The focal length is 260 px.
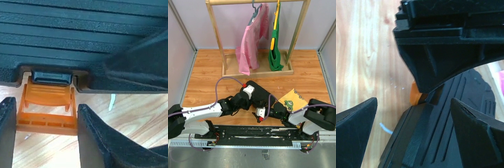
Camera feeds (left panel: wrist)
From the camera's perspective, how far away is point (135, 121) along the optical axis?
0.231m

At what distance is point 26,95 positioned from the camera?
0.154m

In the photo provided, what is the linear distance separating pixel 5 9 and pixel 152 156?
0.111m

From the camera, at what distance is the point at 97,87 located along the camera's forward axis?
0.154 meters

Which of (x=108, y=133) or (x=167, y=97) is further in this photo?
(x=167, y=97)

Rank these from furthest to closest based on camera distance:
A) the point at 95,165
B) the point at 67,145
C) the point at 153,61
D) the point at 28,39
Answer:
the point at 67,145
the point at 28,39
the point at 153,61
the point at 95,165

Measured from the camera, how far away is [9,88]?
20.8cm

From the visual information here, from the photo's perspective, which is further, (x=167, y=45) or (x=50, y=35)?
(x=50, y=35)

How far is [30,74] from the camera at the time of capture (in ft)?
0.516

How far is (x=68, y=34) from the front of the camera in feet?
0.488

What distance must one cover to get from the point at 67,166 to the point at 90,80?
10.0 centimetres

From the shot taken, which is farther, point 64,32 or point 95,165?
point 64,32

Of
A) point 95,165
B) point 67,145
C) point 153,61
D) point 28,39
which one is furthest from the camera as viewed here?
point 67,145

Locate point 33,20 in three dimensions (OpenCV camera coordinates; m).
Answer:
(-0.029, -0.037, 0.145)

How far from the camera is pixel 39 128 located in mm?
145

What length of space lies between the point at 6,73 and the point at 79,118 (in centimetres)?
5.0

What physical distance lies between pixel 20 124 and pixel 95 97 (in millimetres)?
94

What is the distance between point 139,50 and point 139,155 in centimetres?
6.0

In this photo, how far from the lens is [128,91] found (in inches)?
6.23

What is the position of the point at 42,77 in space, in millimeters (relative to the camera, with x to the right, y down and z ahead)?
(-25, -4, 152)

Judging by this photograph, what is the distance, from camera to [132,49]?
12.6 centimetres

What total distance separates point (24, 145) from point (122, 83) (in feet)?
0.347

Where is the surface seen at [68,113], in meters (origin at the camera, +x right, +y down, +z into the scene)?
(-0.010, 0.019, 0.165)
